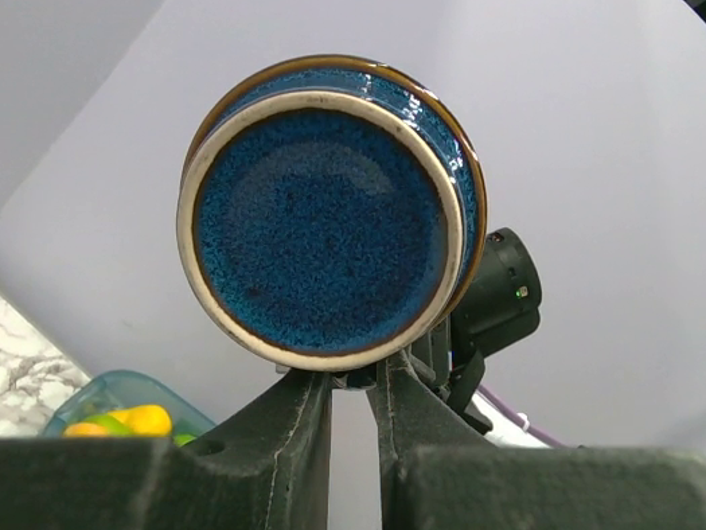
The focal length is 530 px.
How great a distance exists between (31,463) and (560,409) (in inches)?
31.53

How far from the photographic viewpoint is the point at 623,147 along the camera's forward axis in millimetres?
684

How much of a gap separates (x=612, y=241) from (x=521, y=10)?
0.330 metres

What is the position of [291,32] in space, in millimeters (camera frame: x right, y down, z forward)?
(-84, -319, 737)

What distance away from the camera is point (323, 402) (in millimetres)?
96

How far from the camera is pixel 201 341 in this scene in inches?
32.32

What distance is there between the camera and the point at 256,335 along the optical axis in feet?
0.358

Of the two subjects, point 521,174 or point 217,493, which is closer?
point 217,493

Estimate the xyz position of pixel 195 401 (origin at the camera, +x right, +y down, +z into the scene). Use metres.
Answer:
(-0.248, 0.216, 0.836)

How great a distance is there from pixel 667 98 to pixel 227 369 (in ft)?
2.389

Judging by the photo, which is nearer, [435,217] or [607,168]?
[435,217]

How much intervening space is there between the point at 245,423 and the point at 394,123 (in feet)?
0.191

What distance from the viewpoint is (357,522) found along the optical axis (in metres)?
0.813

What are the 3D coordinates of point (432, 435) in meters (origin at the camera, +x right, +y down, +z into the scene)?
(0.012, 0.026, 0.079)

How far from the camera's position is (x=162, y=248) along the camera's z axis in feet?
2.659

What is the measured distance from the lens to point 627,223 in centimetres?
69.6

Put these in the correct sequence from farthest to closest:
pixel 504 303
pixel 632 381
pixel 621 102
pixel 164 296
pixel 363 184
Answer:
pixel 164 296, pixel 632 381, pixel 621 102, pixel 504 303, pixel 363 184

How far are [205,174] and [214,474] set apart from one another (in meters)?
0.071

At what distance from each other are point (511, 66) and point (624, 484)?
0.743 meters

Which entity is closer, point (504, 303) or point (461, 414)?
point (504, 303)

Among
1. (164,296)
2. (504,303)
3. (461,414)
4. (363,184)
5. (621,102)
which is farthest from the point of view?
(164,296)

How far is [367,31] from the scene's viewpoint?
71.9 cm

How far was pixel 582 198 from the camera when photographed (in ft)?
2.298
